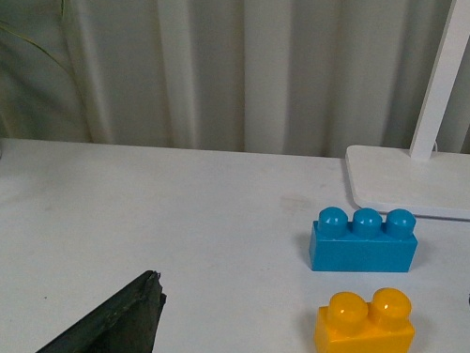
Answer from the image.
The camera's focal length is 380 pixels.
[request] How far away does the yellow block at pixel <359, 334> sit from the point where this was shot?
[reply] 25.7 centimetres
[request] What would you say the width of the blue brick at pixel <364, 243> is?
[reply] 6.2 centimetres
[request] From end to end, how long is the blue brick at pixel <364, 243>?
[reply] 10.0 centimetres
[request] Report the depth value at the blue brick at pixel <364, 243>.
[reply] 34.8 centimetres
